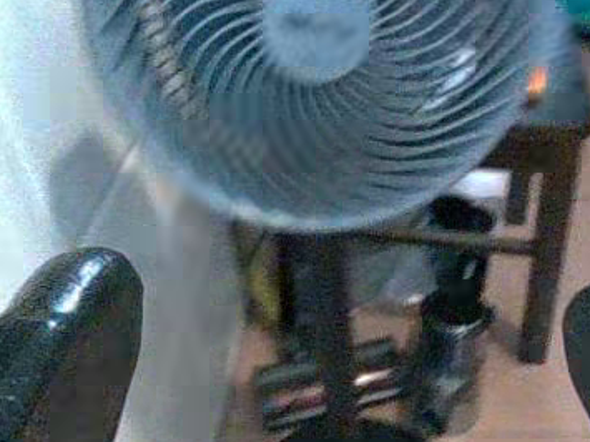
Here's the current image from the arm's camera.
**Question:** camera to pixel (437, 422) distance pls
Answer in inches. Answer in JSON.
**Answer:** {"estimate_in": 36.1}

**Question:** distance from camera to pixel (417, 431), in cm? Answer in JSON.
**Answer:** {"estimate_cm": 92.8}

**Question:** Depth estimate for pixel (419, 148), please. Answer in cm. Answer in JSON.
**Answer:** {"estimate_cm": 37.9}

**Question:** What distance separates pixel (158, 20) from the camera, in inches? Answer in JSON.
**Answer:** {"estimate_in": 15.3}

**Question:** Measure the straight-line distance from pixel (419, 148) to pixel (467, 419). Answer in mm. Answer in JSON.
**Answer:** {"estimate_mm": 654}

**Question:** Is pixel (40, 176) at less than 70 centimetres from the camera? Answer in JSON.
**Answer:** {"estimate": true}

